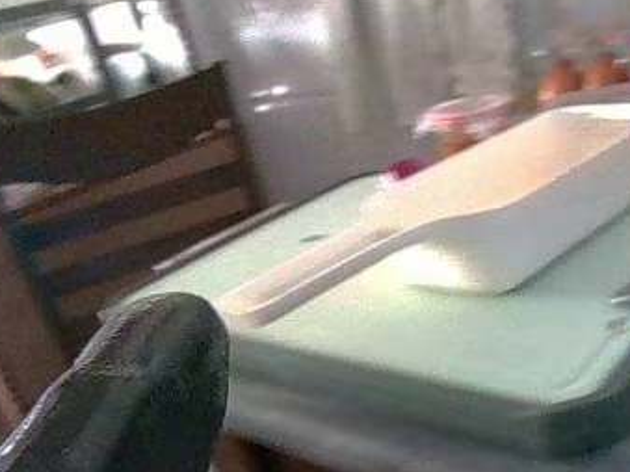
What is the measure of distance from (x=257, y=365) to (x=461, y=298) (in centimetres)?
12.5

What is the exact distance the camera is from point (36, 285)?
1.057 meters

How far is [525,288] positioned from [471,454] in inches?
4.47

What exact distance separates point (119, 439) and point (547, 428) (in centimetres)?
26.9

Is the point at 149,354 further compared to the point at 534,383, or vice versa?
the point at 534,383

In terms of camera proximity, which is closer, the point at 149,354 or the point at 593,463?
the point at 149,354

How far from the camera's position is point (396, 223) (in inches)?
16.68

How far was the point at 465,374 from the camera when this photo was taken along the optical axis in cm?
34.7

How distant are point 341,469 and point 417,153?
1.457ft

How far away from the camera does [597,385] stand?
0.305 metres

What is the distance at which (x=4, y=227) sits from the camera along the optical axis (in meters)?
1.041

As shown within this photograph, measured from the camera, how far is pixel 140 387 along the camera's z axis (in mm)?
76

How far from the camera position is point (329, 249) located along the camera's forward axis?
0.407 m

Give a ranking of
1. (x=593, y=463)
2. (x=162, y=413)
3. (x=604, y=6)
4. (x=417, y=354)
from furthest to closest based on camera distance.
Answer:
(x=604, y=6), (x=417, y=354), (x=593, y=463), (x=162, y=413)

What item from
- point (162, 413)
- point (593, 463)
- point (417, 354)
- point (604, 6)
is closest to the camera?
point (162, 413)

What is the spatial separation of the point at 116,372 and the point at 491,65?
936 mm

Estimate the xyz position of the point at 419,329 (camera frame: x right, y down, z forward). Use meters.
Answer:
(0.056, 0.051, 0.400)

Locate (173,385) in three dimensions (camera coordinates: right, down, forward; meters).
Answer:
(-0.015, 0.016, 0.081)

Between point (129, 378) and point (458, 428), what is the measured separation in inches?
11.39

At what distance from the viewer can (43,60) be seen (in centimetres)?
126.9

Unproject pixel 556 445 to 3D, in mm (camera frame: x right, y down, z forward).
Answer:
(102, 89, 303)

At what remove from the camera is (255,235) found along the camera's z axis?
68.6cm
